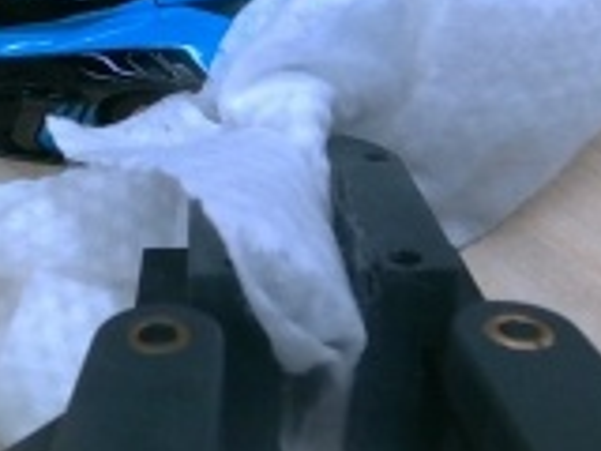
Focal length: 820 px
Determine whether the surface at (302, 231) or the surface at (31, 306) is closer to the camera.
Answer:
The surface at (302, 231)
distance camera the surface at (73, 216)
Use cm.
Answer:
9 cm
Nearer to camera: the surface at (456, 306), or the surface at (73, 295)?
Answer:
The surface at (456, 306)
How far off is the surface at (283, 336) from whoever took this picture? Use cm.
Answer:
7 cm
